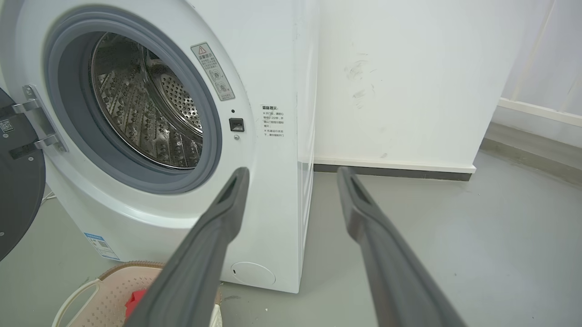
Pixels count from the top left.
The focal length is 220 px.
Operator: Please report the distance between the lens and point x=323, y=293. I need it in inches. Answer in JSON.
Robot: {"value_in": 23.8}
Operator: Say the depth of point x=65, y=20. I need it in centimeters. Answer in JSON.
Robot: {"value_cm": 31.8}
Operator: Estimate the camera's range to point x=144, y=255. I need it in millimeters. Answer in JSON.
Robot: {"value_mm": 608}
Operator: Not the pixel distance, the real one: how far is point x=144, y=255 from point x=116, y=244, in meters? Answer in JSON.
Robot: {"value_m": 0.085}
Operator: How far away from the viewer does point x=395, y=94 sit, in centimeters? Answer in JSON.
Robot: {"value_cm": 84.6}
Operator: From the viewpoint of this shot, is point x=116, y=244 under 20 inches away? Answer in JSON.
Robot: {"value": false}
